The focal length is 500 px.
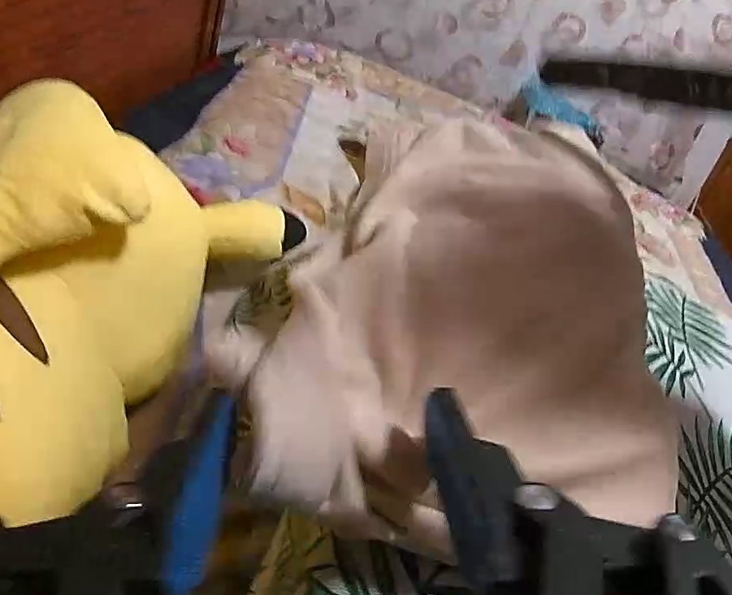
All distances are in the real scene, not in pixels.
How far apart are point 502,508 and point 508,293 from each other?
10.2 cm

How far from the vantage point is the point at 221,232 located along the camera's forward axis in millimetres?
454

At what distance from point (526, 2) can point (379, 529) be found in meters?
1.90

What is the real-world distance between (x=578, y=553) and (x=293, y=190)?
65.2 centimetres

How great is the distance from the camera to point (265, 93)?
34.33 inches

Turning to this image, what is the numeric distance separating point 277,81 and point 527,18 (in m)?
1.16

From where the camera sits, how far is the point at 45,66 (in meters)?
0.47

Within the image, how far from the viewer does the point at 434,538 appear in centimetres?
12.2

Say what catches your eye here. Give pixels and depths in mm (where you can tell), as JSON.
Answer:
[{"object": "small beige garment", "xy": [490, 295]}, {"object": "yellow plush toy", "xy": [19, 319], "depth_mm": 263}]

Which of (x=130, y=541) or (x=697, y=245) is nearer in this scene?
(x=130, y=541)

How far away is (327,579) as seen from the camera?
0.13 metres

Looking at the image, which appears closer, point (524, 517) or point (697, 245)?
point (524, 517)

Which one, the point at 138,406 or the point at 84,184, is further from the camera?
the point at 138,406

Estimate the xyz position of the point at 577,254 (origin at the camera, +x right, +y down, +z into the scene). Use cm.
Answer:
(8.0, -1.6, 18.0)

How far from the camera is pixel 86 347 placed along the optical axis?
0.31 metres

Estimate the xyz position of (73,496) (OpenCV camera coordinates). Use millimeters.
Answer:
(-195, 137, 283)

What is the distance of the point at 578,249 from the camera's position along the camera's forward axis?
180 mm

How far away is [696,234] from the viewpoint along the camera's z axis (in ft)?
4.02
